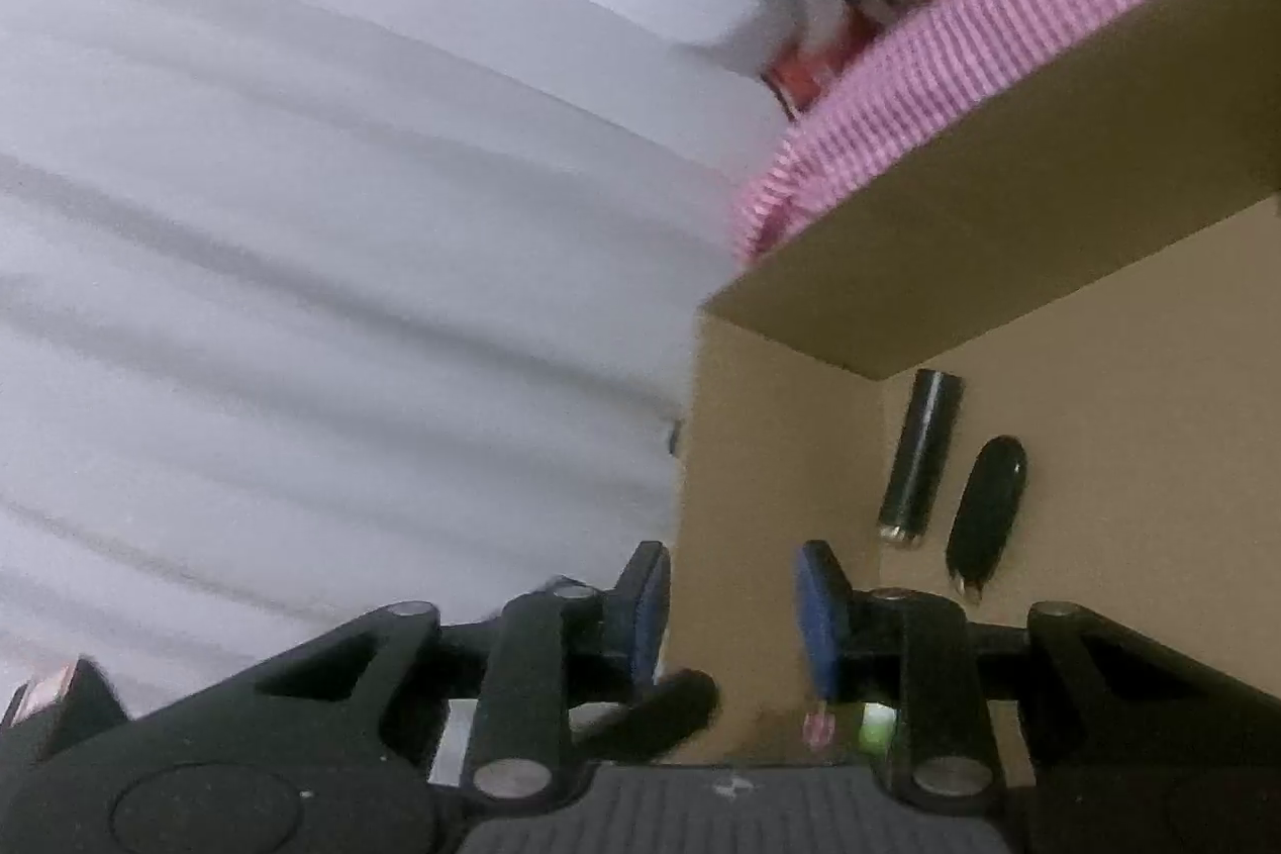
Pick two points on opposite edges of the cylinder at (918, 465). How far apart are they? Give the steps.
Real size: about 8.2 cm
Edges: (897, 545), (943, 371)
Size in the image = sqrt((943 - 897)^2 + (545 - 371)^2) = 180 px
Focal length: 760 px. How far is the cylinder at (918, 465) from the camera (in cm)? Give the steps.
Distance = focal length * real size / size in the image = 760 * 8.2 / 180 = 34.6 cm
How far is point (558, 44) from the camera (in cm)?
128.8
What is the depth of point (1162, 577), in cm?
23.2
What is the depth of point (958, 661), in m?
0.08
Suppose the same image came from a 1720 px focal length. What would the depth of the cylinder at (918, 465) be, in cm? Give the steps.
Distance = focal length * real size / size in the image = 1720 * 8.2 / 180 = 78.4 cm
